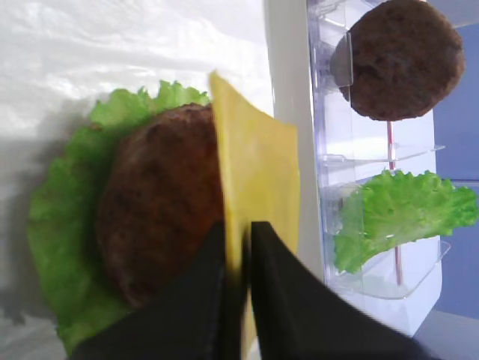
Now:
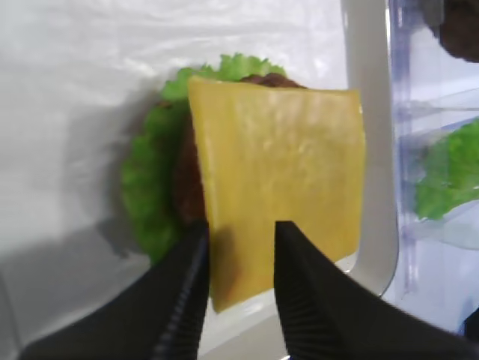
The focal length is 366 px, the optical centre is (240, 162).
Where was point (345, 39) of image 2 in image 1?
[273, 90]
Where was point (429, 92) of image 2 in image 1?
[342, 149]
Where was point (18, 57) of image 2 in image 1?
out of view
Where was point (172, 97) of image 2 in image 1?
[103, 120]
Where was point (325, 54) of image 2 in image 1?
[255, 101]
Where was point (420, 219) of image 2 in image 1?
[339, 272]
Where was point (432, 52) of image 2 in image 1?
[342, 113]
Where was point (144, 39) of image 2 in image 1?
[72, 57]
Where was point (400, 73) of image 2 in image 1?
[317, 129]
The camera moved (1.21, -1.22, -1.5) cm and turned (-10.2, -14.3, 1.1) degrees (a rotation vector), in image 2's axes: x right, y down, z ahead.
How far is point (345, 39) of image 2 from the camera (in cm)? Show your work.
Same point in image 1: (273, 90)
Lens distortion: small
Without the rotation = (273, 90) rotated by (10.2, 14.3, -1.1) degrees = (372, 11)
Shift in y = 11 − 39 = -28 px
Pixels from centre = 11 − 162 = -151 px
Depth = (focal length × move down − pixels from centre × move ahead) / shift = (366 × (-1.22) − (-151) × (-1.5)) / (-28) = (-446.52 − 226.5) / (-28) = -673.02 / (-28) = 24.0 cm
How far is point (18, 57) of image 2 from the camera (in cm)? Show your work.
Same point in image 1: out of view, so can't triangulate
Estimated depth ≈ 13.7 cm
